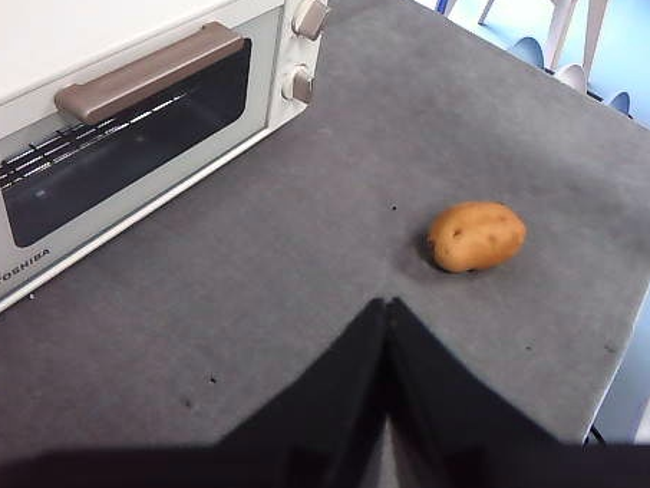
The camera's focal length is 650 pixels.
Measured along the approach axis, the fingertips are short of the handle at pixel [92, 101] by 27.6 centimetres.
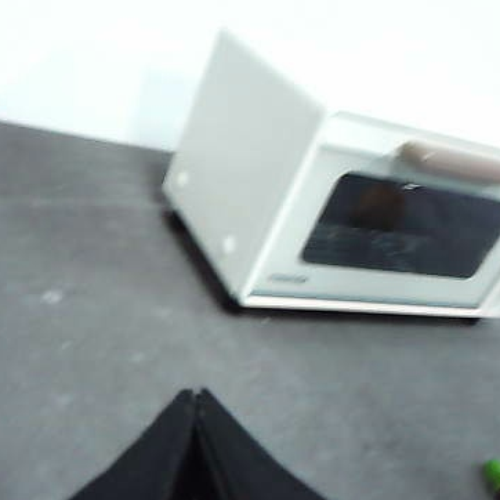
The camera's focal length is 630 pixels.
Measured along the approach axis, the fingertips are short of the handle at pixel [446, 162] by 36.8 centimetres.
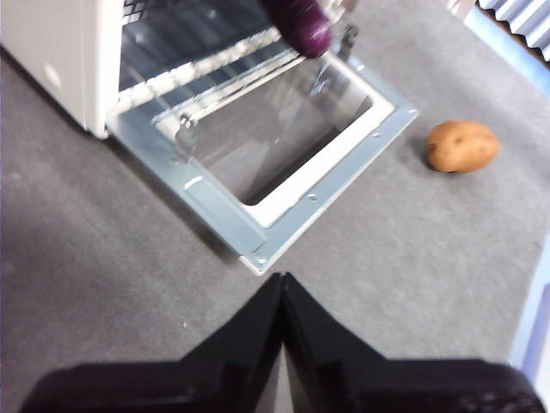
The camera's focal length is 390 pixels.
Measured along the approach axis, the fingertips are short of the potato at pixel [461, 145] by 33.6 centimetres.
